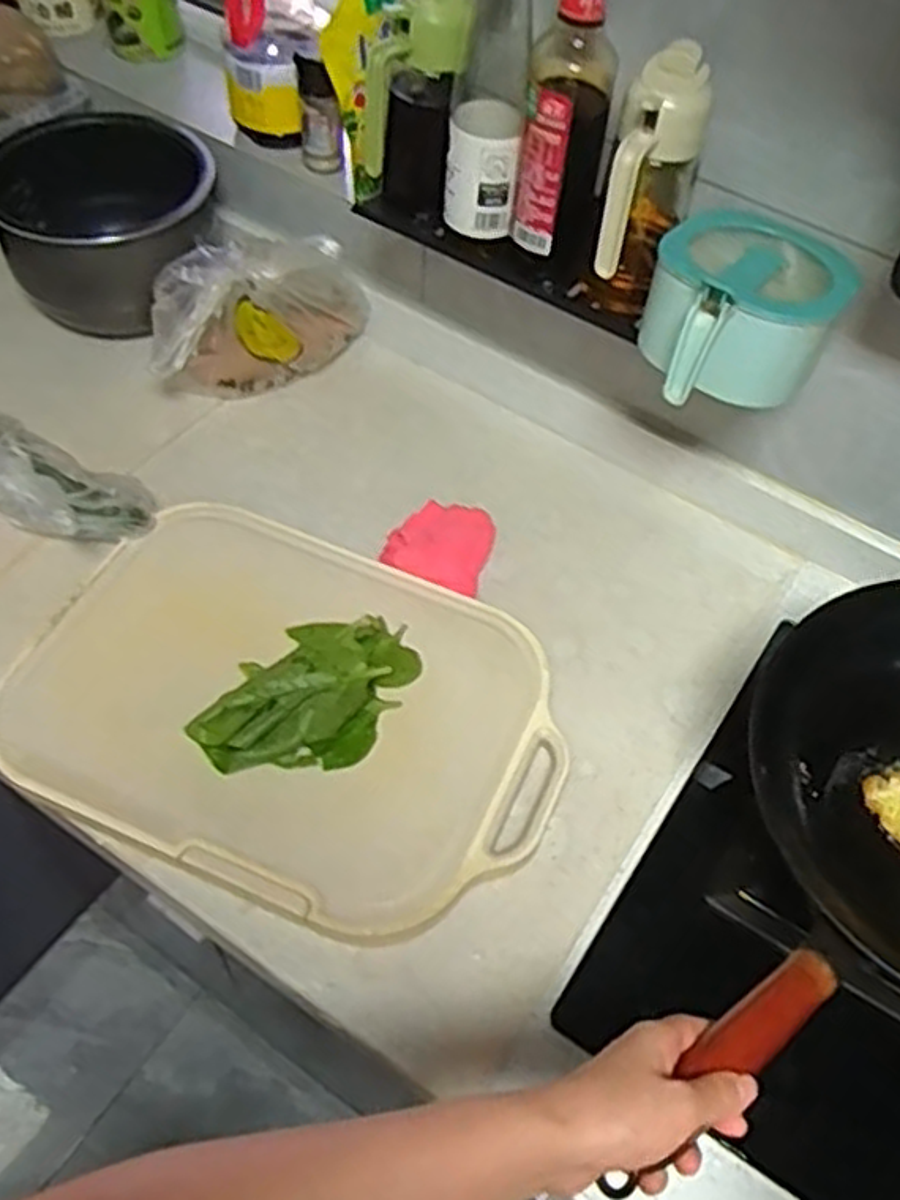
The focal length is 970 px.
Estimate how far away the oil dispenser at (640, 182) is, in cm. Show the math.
Edge pixels: (685, 38), (620, 316)
Physical size ≈ 21.6 cm
Size in pixels = √((685 − 620)² + (316 − 38)²) = 285 px
Depth = focal length × physical size / size in pixels = 970 × 21.6 / 285 = 73.5 cm
